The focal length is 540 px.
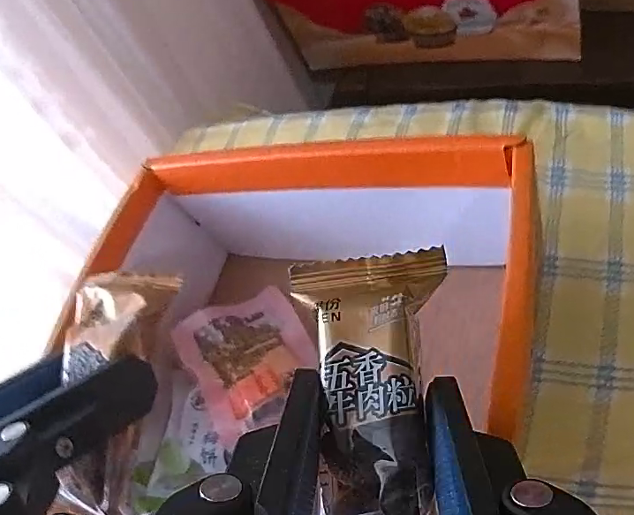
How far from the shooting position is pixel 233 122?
35.3 cm

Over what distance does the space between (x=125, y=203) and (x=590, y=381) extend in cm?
21.2

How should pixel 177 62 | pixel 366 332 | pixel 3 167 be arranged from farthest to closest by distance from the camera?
pixel 177 62, pixel 3 167, pixel 366 332

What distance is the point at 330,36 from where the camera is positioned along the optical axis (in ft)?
1.88

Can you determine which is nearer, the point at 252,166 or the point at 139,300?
the point at 139,300

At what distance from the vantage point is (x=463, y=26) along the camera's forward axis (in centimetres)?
50.9

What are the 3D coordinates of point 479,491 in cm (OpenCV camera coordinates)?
(2.5, 3.7, 7.8)

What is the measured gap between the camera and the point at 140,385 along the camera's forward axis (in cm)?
14.6

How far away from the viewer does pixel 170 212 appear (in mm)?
256

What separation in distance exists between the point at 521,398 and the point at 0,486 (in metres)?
0.12

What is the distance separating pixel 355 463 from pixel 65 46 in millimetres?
297

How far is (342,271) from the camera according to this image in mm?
127

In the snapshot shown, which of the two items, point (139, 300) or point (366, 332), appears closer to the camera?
point (366, 332)

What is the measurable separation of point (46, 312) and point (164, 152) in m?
0.21

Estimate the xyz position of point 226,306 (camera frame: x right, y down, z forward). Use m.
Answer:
(-0.044, 0.023, 0.260)

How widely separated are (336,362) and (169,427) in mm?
137

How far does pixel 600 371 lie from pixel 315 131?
8.11 inches

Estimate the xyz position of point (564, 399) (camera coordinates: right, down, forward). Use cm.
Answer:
(9.4, 5.6, 18.9)

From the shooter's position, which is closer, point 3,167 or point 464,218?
point 464,218

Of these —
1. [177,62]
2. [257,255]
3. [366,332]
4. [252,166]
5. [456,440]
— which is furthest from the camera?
[177,62]

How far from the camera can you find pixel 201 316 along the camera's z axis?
0.25 m

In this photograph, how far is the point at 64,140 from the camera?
1.048 ft

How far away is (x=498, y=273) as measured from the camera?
0.22 metres
